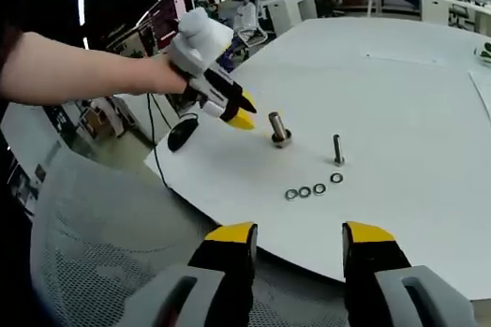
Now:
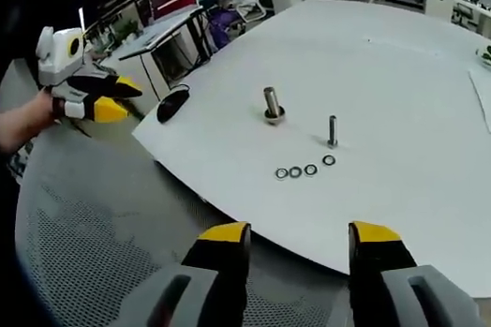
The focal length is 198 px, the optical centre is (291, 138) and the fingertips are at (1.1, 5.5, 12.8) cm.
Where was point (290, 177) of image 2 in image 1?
[299, 197]
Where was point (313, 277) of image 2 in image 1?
[326, 292]
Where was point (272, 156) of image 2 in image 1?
[281, 179]
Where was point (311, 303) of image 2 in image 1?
[324, 317]
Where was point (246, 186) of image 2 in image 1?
[258, 209]
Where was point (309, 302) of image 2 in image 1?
[323, 316]
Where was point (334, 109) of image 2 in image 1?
[338, 127]
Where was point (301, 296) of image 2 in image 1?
[314, 311]
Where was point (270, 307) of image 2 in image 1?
[284, 322]
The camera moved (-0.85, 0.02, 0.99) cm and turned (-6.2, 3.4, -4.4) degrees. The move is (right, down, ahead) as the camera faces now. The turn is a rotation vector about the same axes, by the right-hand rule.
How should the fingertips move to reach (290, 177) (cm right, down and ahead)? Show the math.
Match in image 1: (299, 197)
Lens distortion: small
Corrected for the turn = (299, 197) rotated by (6.2, -3.4, 4.4) degrees = (284, 174)
Shift in x = 284 - 290 = -6 px, too small to triangulate
Depth by eye ≈ 28.5 cm
Right of the camera ≈ -0.3 cm
Down from the camera ≈ 5.8 cm
Offset = (right, down, depth) - fingertips = (-0.3, 5.8, 28.5) - (1.1, 5.5, 12.8) = (-1.4, 0.3, 15.7) cm
If I closed now, would that point be between the fingertips? no
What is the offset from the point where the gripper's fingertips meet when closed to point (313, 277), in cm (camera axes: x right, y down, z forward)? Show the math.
Match in image 1: (326, 292)
Lens distortion: too large to triangulate
Depth by eye ≈ 19.3 cm
Right of the camera ≈ 2.6 cm
Down from the camera ≈ 16.7 cm
Offset = (right, down, depth) - fingertips = (2.6, 16.7, 19.3) - (1.1, 5.5, 12.8) = (1.5, 11.2, 6.5) cm
If I closed now, would that point be between the fingertips? no
